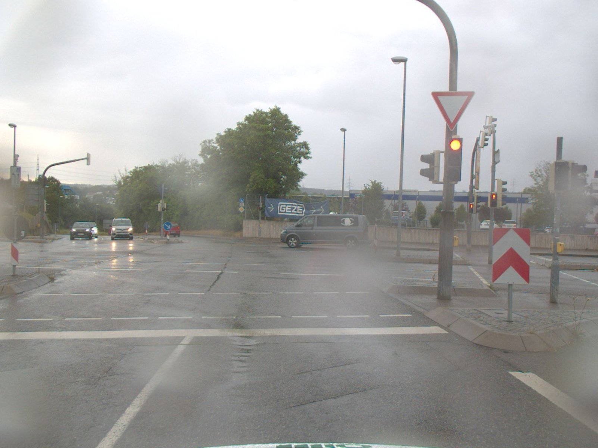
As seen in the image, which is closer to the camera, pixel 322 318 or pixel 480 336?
pixel 480 336

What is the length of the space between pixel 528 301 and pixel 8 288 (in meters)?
10.4

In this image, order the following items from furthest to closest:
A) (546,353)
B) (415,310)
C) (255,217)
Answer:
(255,217) → (415,310) → (546,353)

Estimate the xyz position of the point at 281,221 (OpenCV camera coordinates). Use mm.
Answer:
(-1421, -182, 49577)

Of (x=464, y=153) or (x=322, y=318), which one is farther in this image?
(x=322, y=318)

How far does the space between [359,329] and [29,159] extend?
737 cm

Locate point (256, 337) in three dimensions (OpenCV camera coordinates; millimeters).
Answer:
(-551, 1397, 7816)

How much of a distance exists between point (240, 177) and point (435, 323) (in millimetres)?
49424

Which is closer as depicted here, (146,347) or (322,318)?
(146,347)

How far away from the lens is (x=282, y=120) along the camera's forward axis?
5401cm

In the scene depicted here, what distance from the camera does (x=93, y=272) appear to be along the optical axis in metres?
17.9

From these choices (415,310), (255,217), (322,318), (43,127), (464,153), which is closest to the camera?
(464,153)

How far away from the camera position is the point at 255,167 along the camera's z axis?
2152 inches

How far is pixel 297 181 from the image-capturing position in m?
55.8

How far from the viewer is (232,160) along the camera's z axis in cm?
5673

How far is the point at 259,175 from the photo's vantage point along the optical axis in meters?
53.6

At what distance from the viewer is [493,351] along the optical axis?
8411 mm

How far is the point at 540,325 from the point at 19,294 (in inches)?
377

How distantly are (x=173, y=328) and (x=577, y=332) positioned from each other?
5488 mm

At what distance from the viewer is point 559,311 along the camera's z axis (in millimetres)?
9724

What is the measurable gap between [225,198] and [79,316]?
5388 cm

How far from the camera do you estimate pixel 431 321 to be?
8834 millimetres

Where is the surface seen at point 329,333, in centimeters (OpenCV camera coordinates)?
(42, 140, 812)
